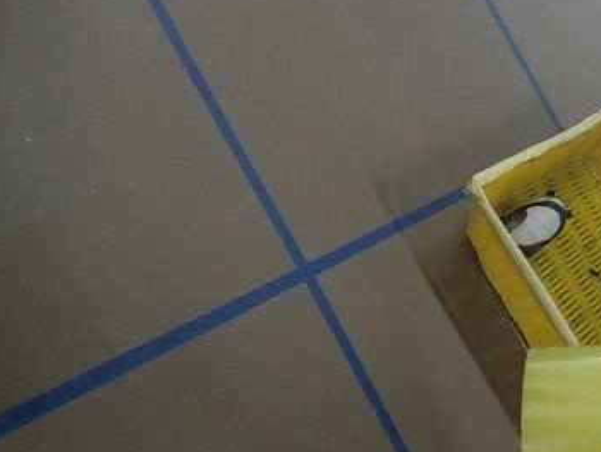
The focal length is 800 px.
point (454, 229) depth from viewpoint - 25 inches
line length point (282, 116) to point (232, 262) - 5 inches
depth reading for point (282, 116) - 23 inches
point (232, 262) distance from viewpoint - 20 inches
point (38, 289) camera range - 17 inches
